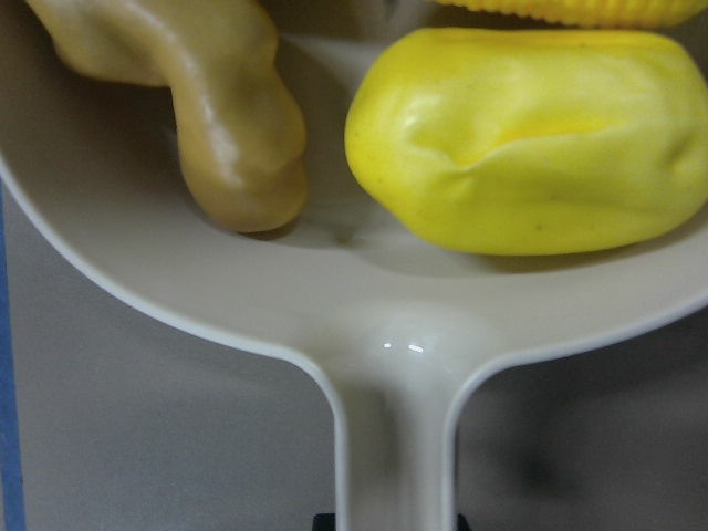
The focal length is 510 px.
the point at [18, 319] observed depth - 20.0 centimetres
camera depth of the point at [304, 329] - 15.3 centimetres
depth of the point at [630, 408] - 17.0 centimetres
